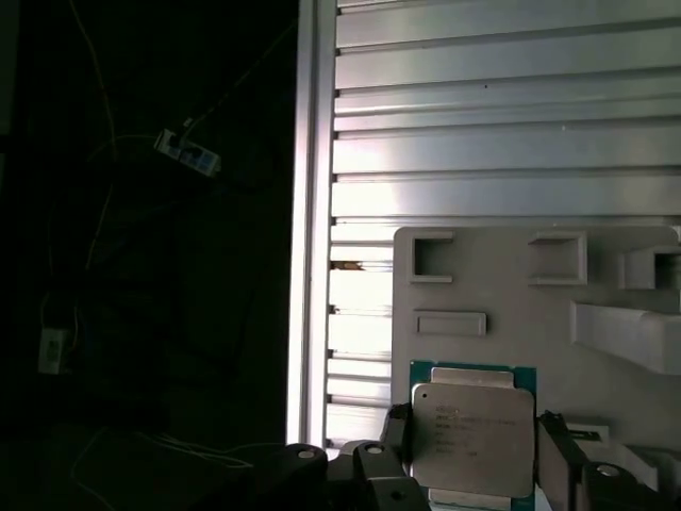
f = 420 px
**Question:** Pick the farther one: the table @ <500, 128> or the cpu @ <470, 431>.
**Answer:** table

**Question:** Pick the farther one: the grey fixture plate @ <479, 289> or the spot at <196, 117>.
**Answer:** spot at <196, 117>

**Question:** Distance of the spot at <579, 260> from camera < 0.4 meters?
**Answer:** yes

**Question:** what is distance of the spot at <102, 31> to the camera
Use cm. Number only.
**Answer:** 128.5

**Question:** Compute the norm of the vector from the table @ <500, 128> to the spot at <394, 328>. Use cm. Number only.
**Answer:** 19.0

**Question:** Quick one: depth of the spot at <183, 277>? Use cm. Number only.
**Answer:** 119.1

